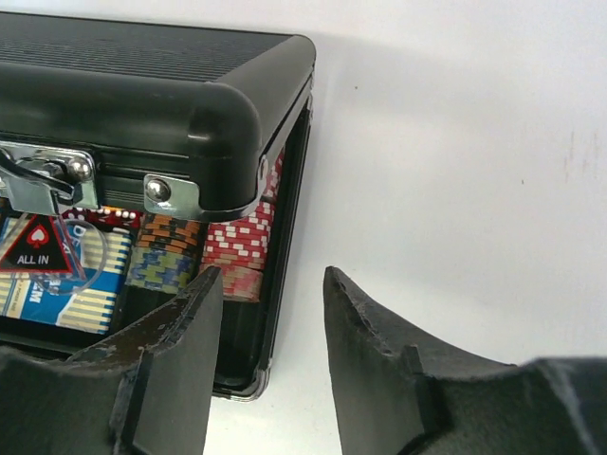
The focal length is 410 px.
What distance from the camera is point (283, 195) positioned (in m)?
0.259

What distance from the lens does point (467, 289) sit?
0.277m

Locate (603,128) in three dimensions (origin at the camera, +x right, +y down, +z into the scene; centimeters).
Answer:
(21.5, -7.1, 30.5)

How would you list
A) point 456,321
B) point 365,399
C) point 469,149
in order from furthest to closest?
point 469,149
point 456,321
point 365,399

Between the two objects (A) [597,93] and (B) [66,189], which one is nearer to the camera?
(B) [66,189]

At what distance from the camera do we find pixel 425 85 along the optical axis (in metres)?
0.316

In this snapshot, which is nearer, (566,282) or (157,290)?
(157,290)

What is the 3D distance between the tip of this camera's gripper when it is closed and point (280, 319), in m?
0.132

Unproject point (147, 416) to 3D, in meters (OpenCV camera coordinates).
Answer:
(-0.023, 0.028, 0.059)

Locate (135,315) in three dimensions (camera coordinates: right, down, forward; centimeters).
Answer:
(-10.6, 5.5, 25.0)

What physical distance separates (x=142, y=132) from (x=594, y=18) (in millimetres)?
369

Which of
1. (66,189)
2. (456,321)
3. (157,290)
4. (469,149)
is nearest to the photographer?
(66,189)

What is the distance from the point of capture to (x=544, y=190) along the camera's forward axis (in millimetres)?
294

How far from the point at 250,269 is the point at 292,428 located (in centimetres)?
10.6

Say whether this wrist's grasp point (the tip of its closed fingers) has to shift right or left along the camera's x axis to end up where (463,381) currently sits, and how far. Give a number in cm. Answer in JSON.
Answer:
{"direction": "right", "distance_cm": 2.8}

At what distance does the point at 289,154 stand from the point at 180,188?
153 millimetres

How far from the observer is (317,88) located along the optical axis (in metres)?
0.318

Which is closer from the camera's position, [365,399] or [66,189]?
[365,399]

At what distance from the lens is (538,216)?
0.949ft

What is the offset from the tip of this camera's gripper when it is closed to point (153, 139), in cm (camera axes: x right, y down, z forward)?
(-3.3, -4.3, -3.1)

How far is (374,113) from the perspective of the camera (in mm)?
311

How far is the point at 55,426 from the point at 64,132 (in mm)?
105

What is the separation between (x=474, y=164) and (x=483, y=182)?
14 mm

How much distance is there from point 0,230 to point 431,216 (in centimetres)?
29.6

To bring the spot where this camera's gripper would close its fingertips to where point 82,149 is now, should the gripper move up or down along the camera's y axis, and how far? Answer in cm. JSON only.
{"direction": "up", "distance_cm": 4.1}

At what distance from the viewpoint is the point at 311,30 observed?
1.084 feet

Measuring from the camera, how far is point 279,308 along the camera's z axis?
0.250m
